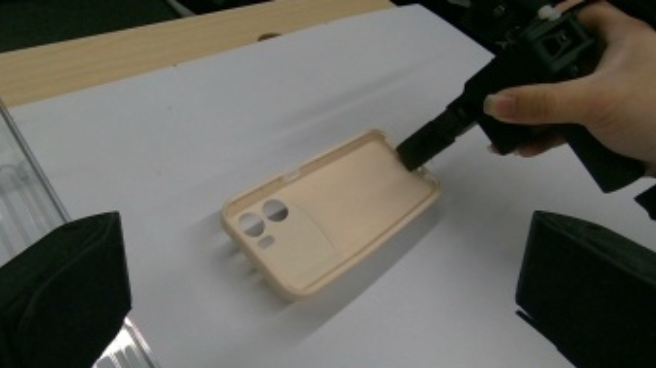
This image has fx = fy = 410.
Test: the beige phone case at (308, 222) width greater than 10 cm? Yes or no?
No

Estimate the distance from the camera to the beige phone case at (308, 222). A rough figure will do.
Roughly 29 cm

